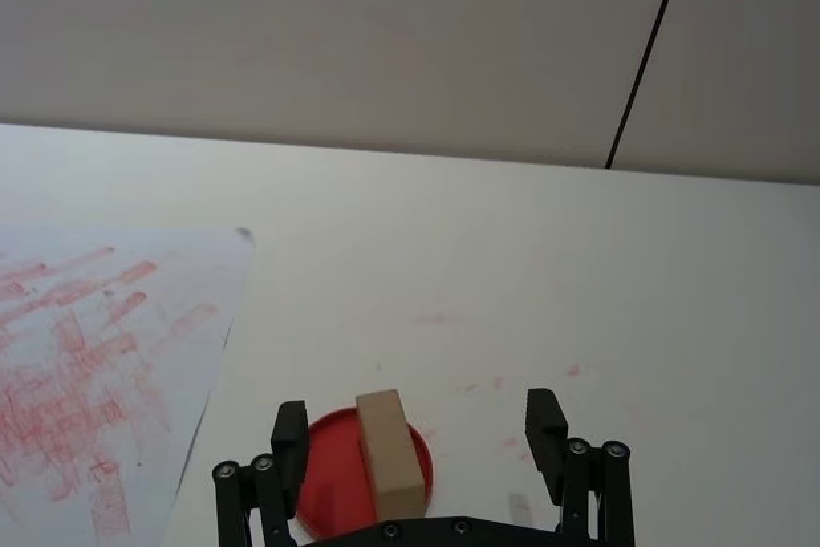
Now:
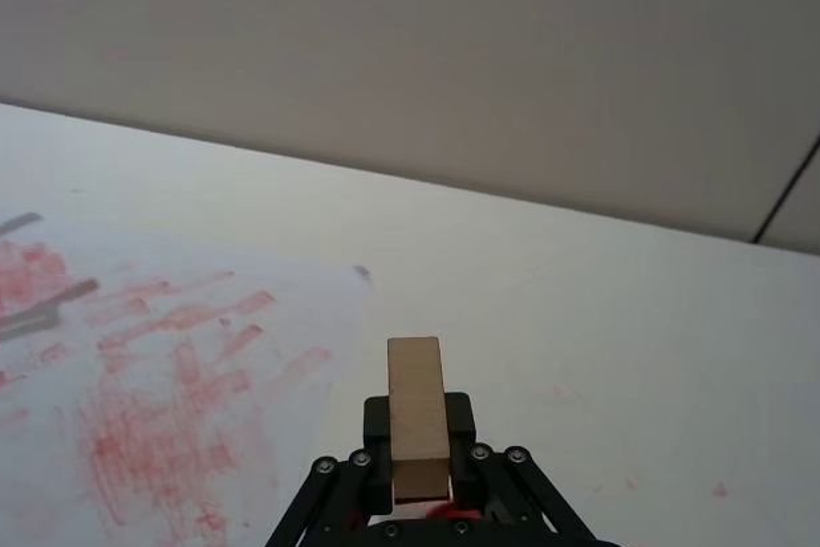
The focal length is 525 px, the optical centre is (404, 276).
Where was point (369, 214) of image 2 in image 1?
[249, 180]
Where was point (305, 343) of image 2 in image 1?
[191, 301]
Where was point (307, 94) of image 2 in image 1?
[174, 71]
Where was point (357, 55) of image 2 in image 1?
[216, 26]
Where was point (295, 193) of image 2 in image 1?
[174, 169]
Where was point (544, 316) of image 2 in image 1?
[417, 251]
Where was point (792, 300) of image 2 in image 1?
[633, 212]
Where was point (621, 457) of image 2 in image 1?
[487, 358]
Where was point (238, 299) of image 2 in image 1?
[120, 271]
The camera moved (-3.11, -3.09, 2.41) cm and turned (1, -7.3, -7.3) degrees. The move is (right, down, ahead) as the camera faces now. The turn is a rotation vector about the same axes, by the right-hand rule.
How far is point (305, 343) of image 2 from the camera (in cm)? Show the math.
Same point in image 1: (191, 301)
Lens distortion: small
With the camera's turn undone = (191, 301) rotated by (-1, 7.3, 7.3) degrees = (263, 287)
Shift in y = 287 - 343 = -56 px
Pixels from centre = 287 - 276 = 11 px
Depth = (focal length · move down - pixels from centre · move ahead) / shift = (525 · (-3.09) - 11 · 2.41) / (-56) = (-1622.25 - 26.51) / (-56) = -1648.76 / (-56) = 29.4 cm
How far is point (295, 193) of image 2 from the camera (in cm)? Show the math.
Same point in image 1: (174, 169)
Lens distortion: small
With the camera's turn undone = (174, 169) rotated by (-1, 7.3, 7.3) degrees = (264, 160)
Shift in y = 160 - 193 = -33 px
Pixels from centre = 160 - 276 = -116 px
Depth = (focal length · move down - pixels from centre · move ahead) / shift = (525 · (-3.09) - (-116) · 2.41) / (-33) = (-1622.25 - (-279.56)) / (-33) = -1342.69 / (-33) = 40.7 cm
